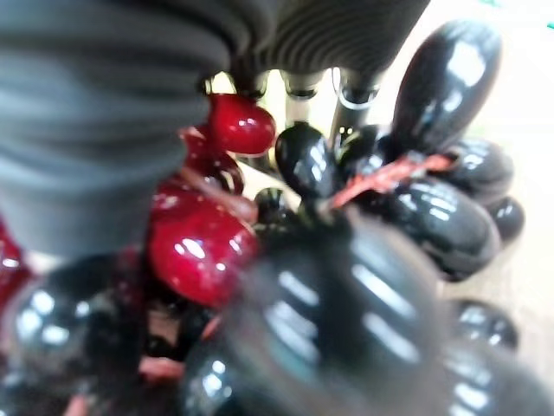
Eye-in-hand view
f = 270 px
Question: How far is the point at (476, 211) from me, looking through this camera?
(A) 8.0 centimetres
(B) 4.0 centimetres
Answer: A

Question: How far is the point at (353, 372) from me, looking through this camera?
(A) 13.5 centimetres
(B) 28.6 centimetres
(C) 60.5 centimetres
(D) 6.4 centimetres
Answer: D

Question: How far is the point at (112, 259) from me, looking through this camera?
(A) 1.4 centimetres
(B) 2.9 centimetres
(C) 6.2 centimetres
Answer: C

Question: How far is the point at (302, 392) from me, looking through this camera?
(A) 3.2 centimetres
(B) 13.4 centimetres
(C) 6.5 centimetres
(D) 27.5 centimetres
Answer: C

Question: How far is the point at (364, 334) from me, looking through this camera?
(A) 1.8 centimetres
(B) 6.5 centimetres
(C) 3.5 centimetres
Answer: B

